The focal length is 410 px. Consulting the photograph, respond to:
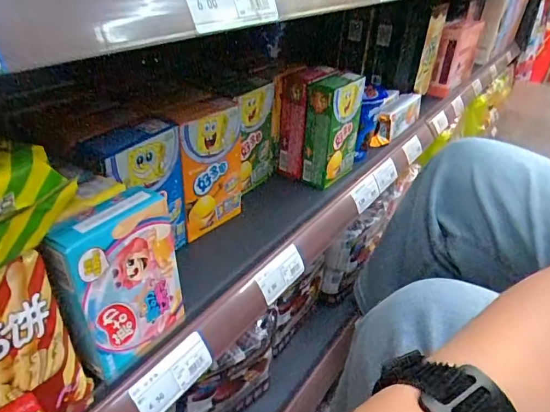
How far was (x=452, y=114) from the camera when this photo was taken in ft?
3.335

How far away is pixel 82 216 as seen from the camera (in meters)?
0.294

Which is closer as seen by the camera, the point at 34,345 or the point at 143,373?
the point at 34,345

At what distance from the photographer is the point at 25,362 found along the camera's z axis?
0.253 meters

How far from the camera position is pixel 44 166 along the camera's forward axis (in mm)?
226

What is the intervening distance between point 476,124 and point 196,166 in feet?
3.602

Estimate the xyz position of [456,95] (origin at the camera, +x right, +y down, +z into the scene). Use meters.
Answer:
(0.453, -0.277, 1.020)

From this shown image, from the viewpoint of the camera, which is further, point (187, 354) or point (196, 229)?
point (196, 229)

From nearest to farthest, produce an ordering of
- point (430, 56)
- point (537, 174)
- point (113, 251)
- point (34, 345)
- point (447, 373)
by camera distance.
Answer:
1. point (447, 373)
2. point (34, 345)
3. point (113, 251)
4. point (537, 174)
5. point (430, 56)

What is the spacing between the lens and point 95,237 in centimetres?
27.7

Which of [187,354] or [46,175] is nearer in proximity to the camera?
[46,175]

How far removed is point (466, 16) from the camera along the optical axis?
1.062 metres

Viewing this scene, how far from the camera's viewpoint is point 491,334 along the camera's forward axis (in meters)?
0.222

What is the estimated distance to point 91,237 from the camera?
27.5 cm

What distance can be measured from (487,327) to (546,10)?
78.83 inches

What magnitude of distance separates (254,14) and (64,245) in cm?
18.9

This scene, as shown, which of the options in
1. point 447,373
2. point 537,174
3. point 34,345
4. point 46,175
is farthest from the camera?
point 537,174

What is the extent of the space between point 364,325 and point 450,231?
0.818ft

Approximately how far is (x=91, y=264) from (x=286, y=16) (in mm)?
215

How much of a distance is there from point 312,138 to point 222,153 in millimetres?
160

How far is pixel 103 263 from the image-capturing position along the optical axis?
0.943ft

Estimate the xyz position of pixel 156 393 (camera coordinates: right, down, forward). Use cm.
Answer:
(-10.0, 15.9, 35.1)

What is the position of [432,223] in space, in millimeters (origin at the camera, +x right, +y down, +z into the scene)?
(211, 23, 547)
